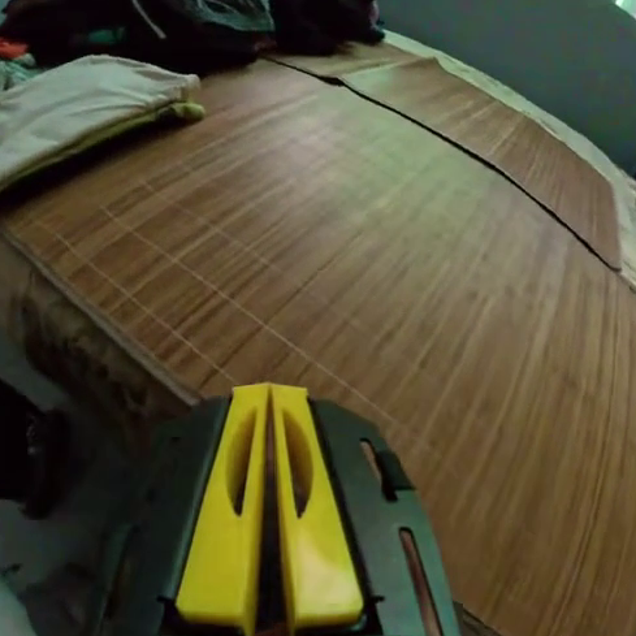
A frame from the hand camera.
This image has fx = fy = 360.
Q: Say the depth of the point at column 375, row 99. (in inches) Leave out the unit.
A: 30.7
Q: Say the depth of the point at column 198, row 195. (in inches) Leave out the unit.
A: 18.2
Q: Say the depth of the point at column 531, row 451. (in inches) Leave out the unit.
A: 14.0
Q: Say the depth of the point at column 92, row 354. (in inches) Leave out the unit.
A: 12.8
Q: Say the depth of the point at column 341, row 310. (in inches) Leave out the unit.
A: 15.6
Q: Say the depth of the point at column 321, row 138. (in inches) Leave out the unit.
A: 24.3
